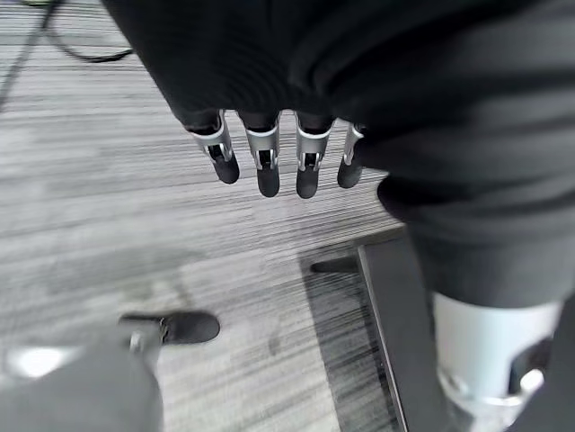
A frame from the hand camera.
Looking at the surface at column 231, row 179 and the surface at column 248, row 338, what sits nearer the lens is the surface at column 231, row 179.
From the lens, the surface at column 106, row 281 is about 21.0 inches away.
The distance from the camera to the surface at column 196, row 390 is 21.6 inches.
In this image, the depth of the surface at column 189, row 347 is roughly 21.8 inches.
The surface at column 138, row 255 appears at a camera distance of 21.7 inches.
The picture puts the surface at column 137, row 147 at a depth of 22.8 inches.
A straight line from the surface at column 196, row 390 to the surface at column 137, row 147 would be 19.6 inches long.
